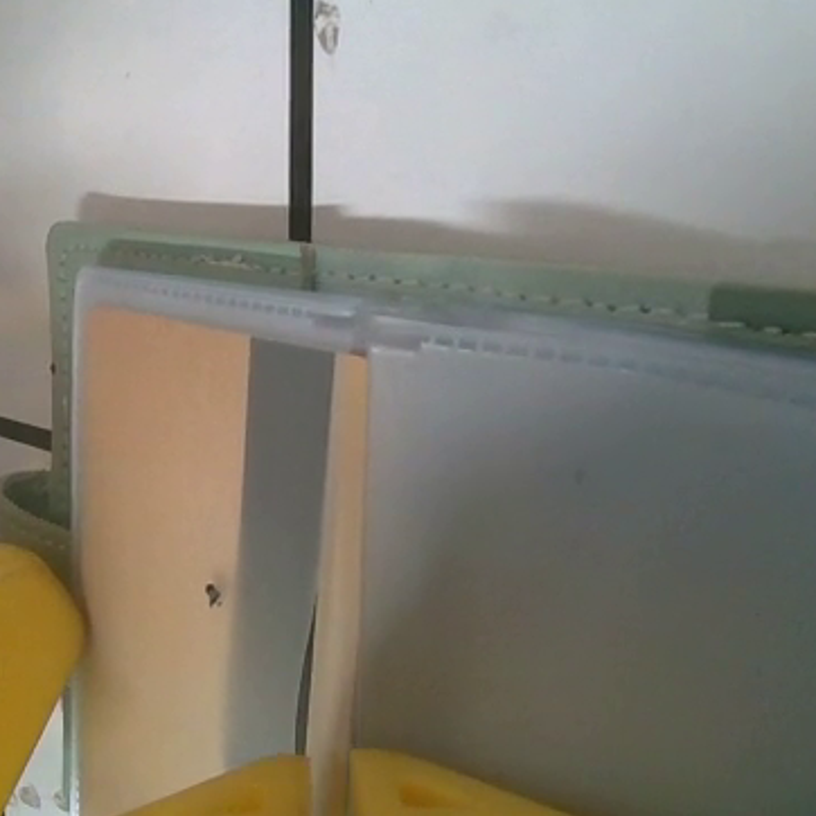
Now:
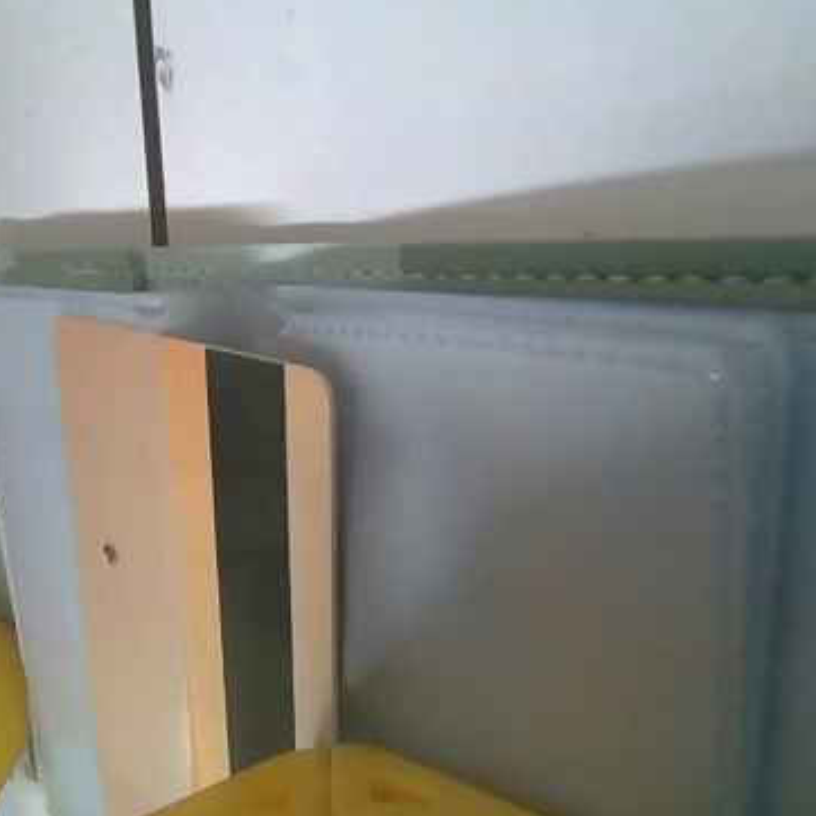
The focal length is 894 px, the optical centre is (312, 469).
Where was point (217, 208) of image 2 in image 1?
[385, 195]
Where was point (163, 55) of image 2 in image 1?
[326, 10]
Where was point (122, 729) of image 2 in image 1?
hidden
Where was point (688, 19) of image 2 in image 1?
out of view
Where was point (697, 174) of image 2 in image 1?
out of view
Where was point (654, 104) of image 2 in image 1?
out of view
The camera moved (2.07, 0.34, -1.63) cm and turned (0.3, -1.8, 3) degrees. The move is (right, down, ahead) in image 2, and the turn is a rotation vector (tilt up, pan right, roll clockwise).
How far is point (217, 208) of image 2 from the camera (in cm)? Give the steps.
Same point in image 1: (385, 195)
Lens distortion: small
Corrected for the turn = (385, 195) rotated by (-0.3, 1.8, -3) degrees = (399, 195)
Shift in x = 399 - 217 = 182 px
Pixels from centre = 399 - 312 = 87 px
Depth = (focal length * move right - pixels from centre * move ahead) / shift = (894 * 2.07 - 87 * (-1.63)) / 182 = (1850.58 - (-141.81)) / 182 = 1992.39 / 182 = 10.9 cm
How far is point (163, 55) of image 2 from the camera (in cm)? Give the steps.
Same point in image 1: (326, 10)
Lens distortion: small
Corrected for the turn = (326, 10) rotated by (-0.3, 1.8, -3) degrees = (330, 15)
Shift in x = 330 - 163 = 167 px
Pixels from centre = 330 - 312 = 18 px
Depth = (focal length * move right - pixels from centre * move ahead) / shift = (894 * 2.07 - 18 * (-1.63)) / 167 = (1850.58 - (-29.34)) / 167 = 1879.92 / 167 = 11.3 cm
